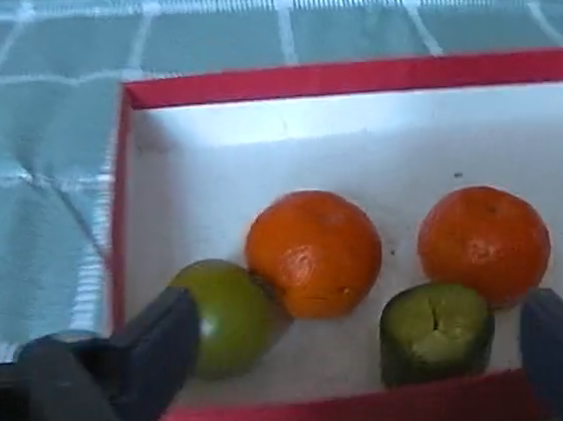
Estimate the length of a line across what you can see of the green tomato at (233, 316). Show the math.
True size ≈ 3.4 cm
Opposite edges: (218, 260), (248, 371)
Apparent size = √((248 - 218)² + (371 - 260)²) = 115 px
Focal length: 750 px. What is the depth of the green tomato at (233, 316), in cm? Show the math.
Distance = focal length × true size / apparent size = 750 × 3.4 / 115 = 22.2 cm
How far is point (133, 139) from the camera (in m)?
0.317
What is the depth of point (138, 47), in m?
0.433
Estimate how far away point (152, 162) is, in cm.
31.8
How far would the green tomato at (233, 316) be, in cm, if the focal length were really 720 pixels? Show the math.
Distance = focal length × true size / apparent size = 720 × 3.4 / 115 = 21.3 cm
